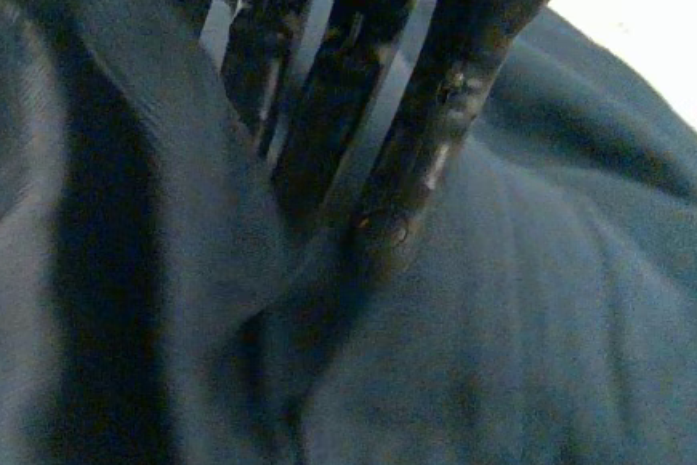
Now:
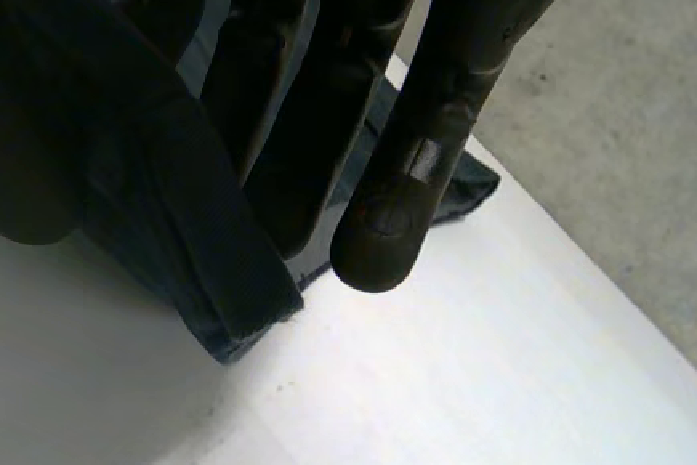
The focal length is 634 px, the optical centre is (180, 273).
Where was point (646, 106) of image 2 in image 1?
out of view
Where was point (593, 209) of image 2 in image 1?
out of view
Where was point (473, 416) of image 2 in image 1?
out of view
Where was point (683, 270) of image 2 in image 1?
out of view
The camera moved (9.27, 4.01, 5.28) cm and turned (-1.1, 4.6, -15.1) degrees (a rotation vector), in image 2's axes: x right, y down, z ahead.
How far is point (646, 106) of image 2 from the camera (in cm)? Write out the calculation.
In image 1: out of view, so can't triangulate
Depth ≈ 54.5 cm
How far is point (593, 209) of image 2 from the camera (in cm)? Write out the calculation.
In image 1: out of view, so can't triangulate
Depth ≈ 58.8 cm
